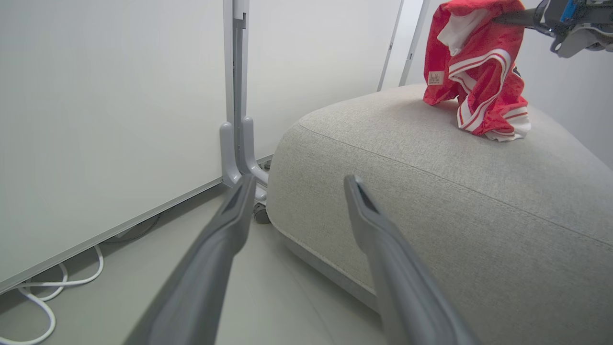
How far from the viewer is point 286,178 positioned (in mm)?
429

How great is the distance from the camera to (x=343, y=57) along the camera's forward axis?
96.8 cm

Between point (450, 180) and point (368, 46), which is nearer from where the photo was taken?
point (450, 180)

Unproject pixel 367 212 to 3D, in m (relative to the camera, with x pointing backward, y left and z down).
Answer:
(-0.075, -0.019, 0.015)

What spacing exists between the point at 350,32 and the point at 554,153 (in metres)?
0.824

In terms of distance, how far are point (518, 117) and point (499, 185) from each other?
0.553 feet

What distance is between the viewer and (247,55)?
60.0cm

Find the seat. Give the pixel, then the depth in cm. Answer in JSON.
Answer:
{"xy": [430, 191], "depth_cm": 29.2}

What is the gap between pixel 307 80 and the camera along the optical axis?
2.768 feet

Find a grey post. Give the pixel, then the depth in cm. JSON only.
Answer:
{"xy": [234, 96], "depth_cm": 62.3}

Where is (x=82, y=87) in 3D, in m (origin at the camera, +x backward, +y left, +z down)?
(-0.354, 0.357, -0.124)

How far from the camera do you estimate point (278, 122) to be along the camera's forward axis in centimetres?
80.9

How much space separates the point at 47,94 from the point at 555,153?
76.1 centimetres

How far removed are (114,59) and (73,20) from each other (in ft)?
0.235

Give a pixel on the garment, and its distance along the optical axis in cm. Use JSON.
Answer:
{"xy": [483, 81], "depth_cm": 34.8}

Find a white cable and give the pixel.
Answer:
(43, 297)

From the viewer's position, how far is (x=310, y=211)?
0.404 metres

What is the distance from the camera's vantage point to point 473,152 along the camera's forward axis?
1.035 ft

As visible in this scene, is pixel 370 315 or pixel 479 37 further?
pixel 370 315

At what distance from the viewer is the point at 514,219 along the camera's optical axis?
0.250 meters

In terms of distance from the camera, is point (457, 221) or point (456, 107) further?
point (456, 107)
